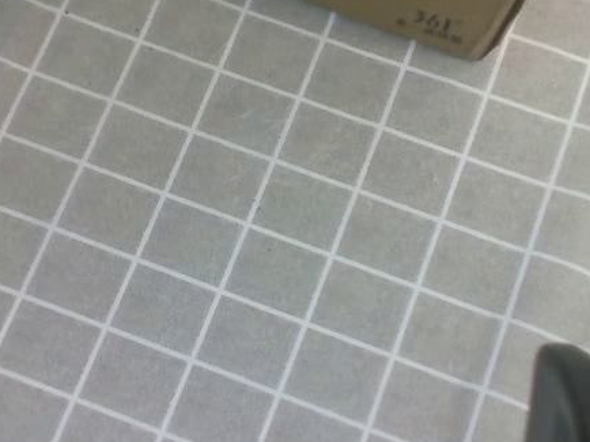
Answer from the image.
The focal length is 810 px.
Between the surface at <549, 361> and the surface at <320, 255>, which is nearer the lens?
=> surface at <549, 361>
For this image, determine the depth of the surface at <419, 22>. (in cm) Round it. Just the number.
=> 45
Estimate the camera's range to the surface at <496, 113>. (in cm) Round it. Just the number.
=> 46
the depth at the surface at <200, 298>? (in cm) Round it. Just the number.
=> 43
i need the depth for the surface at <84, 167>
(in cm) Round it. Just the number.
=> 44
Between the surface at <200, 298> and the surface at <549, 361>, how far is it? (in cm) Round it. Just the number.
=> 33
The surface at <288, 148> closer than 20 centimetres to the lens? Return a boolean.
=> False
